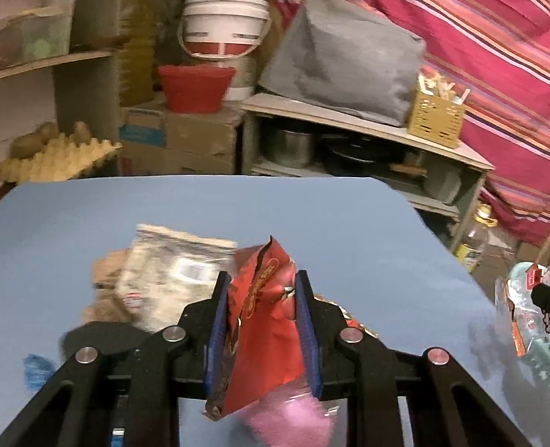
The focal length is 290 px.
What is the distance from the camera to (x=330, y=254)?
35.4 centimetres

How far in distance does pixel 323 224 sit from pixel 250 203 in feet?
0.362

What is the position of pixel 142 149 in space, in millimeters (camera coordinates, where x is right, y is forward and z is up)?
(-368, 731, 204)

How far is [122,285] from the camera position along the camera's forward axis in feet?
0.752

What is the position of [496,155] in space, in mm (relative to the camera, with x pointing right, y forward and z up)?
(986, 982, 284)

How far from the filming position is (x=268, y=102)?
0.790m

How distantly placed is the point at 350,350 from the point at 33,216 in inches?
17.86

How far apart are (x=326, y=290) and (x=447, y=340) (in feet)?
0.486

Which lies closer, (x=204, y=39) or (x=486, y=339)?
(x=486, y=339)

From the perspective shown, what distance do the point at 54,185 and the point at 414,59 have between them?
3.054 feet

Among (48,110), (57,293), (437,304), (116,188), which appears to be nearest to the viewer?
(57,293)

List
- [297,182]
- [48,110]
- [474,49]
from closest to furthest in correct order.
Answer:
[297,182] → [48,110] → [474,49]

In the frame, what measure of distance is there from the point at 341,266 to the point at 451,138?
637 millimetres

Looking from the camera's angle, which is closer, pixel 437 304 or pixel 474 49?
pixel 437 304

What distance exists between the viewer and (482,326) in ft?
0.873

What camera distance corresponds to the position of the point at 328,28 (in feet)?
2.272

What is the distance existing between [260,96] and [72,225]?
72.1 cm

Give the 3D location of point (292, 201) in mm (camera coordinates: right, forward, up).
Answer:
(27, 444, 33)

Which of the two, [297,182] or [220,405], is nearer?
[220,405]

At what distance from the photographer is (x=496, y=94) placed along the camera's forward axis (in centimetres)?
85.0

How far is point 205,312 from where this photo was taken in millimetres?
87

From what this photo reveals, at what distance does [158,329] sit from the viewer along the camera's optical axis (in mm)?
213

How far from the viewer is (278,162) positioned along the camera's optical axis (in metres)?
0.922
